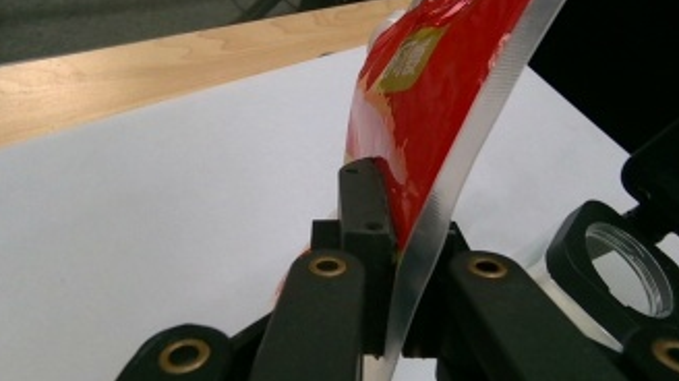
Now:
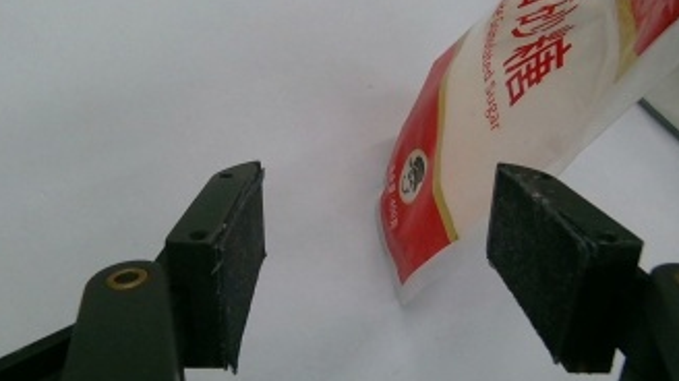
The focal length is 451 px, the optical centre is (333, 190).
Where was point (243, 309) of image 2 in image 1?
on the gripper
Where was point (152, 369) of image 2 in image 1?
on the gripper
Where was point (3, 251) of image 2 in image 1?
out of view
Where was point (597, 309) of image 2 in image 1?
on the gripper
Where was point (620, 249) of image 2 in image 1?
on the gripper
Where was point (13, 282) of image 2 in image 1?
out of view
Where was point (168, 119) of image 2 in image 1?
out of view
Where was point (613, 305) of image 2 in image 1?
on the gripper
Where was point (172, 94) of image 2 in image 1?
out of view
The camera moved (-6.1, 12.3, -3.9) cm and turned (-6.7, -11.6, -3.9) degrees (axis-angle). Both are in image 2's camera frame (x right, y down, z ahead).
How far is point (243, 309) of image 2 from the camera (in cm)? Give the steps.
Same point in image 1: it moves with the camera, so can't triangulate
Depth by eye ≈ 8.9 cm
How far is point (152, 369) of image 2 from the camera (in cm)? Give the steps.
Same point in image 1: it moves with the camera, so can't triangulate
Depth by eye ≈ 5.4 cm
